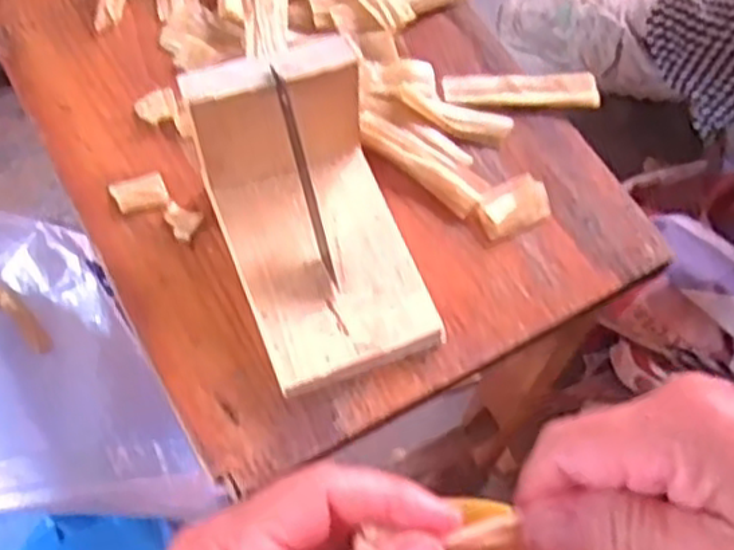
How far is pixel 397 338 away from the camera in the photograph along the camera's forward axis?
375mm

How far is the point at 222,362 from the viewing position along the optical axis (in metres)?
0.381

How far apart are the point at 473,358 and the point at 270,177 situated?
0.127 metres

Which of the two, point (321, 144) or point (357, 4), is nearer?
point (321, 144)

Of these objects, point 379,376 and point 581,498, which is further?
point 379,376

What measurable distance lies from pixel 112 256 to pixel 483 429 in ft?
1.120

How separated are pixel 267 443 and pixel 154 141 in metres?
0.167

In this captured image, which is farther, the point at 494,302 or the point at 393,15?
the point at 393,15

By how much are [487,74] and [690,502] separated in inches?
10.54

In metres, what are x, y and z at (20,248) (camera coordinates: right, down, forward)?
(-0.204, -0.015, 0.497)

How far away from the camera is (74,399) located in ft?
1.574

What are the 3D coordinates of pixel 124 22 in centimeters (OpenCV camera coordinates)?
(-13.3, -13.8, 46.5)

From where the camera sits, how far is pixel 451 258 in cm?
40.8

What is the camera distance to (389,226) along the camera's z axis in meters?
0.399

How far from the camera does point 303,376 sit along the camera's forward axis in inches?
14.36

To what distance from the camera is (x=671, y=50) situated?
84.9cm

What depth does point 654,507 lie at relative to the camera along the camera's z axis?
0.828 feet

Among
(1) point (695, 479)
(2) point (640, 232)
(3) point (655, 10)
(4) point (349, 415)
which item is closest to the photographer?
(1) point (695, 479)

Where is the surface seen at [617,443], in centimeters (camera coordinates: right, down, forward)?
(7.2, 4.9, 25.2)

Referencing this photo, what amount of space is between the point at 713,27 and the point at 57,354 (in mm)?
639

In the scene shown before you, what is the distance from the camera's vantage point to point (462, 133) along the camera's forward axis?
434 millimetres

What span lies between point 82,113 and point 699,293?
0.450 meters

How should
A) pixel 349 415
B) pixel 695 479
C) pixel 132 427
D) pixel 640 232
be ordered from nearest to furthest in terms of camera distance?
pixel 695 479, pixel 349 415, pixel 640 232, pixel 132 427
